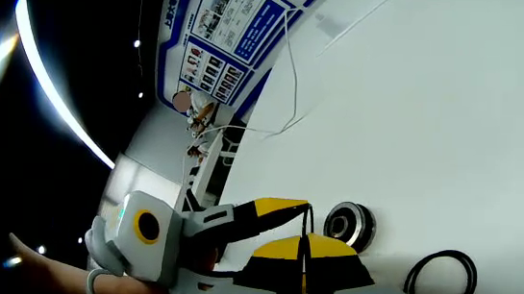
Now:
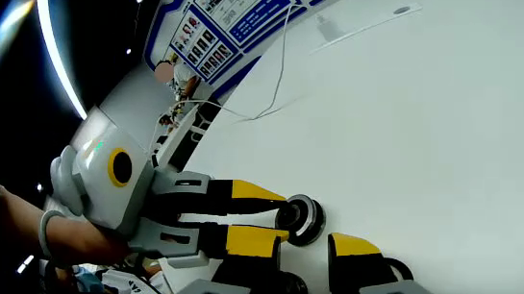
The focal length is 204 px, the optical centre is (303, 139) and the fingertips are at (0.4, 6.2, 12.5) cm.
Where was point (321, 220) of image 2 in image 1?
[371, 223]
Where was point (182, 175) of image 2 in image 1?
[208, 212]
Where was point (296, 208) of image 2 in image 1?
[343, 218]
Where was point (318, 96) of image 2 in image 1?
[338, 95]
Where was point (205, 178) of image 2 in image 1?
[229, 207]
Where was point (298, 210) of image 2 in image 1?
[345, 220]
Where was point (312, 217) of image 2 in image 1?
[361, 223]
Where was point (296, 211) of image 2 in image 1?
[344, 221]
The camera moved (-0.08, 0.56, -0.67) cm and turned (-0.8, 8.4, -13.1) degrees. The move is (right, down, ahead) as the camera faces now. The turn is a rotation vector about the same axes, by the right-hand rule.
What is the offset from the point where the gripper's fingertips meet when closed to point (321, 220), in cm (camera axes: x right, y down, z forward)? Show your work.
Match in image 1: (371, 223)
Lens distortion: too large to triangulate
Estimated depth ≈ 15.5 cm
Right of the camera ≈ 1.4 cm
Down from the camera ≈ 6.5 cm
From the fingertips = (right, down, depth) - fingertips = (1.4, 6.5, 15.5) - (0.4, 6.2, 12.5) = (1.0, 0.3, 3.0) cm
Would the fingertips close on that exact spot? no
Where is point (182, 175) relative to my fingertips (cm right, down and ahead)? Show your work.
Match in image 1: (208, 212)
Lens distortion: too large to triangulate
Estimated depth ≈ 16.2 cm
Right of the camera ≈ -11.2 cm
Down from the camera ≈ 3.3 cm
From the fingertips = (right, down, depth) - fingertips = (-11.2, 3.3, 16.2) - (0.4, 6.2, 12.5) = (-11.6, -2.9, 3.7) cm
Would the fingertips close on that exact spot? no
